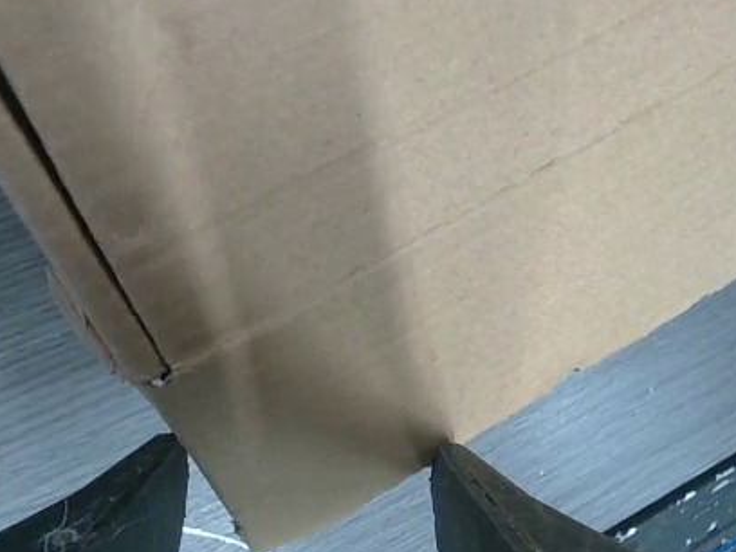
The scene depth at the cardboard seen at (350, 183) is 0.10 meters.
